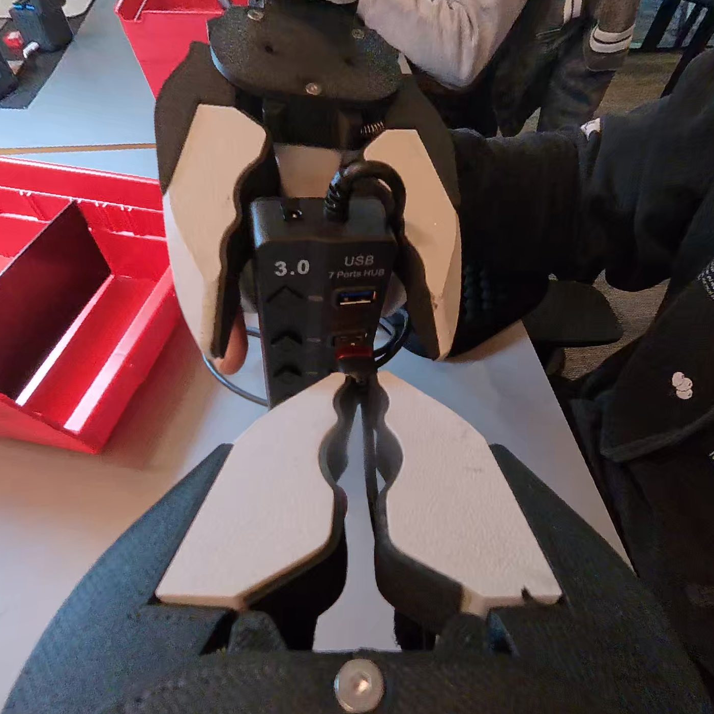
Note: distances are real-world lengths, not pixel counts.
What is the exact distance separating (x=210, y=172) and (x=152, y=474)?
24.5cm

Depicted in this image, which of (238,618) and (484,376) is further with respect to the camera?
(484,376)

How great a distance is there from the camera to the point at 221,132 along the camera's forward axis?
0.150 metres

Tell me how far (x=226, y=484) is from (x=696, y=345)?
31.7cm

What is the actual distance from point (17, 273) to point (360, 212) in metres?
0.322

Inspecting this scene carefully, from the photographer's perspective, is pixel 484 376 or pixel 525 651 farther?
pixel 484 376

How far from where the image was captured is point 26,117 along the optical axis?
2.031ft

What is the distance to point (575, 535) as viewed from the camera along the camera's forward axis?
2.75 inches

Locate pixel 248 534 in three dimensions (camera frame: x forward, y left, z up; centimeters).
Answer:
(7.0, 1.9, -3.2)

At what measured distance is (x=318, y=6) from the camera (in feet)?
0.608

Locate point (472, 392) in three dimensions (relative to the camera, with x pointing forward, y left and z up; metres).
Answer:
(0.355, -0.101, -0.033)

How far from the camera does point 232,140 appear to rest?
149 millimetres

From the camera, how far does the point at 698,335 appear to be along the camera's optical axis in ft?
0.889

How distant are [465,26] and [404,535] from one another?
35.31 inches

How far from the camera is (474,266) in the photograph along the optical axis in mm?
412

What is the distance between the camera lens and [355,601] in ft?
0.826

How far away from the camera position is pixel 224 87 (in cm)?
16.1

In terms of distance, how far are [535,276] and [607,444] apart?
17.3cm

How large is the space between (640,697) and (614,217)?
0.383 meters

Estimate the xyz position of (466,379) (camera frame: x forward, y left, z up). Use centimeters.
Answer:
(36.4, -9.8, -2.3)
